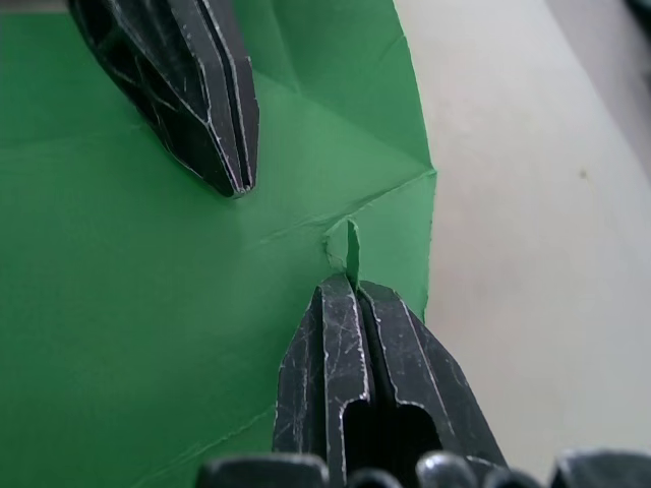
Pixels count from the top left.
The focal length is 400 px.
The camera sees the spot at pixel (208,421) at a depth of 0.09 metres.
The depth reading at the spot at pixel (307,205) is 0.12 metres.
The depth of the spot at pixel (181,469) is 0.08 metres.
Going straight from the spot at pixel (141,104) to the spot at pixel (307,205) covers 0.05 metres.
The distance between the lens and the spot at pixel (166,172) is 0.11 metres.
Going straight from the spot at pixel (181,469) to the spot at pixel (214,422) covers 0.01 metres.
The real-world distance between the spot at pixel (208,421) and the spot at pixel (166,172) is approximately 0.07 metres.
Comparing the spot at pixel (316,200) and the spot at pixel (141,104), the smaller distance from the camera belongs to the spot at pixel (141,104).
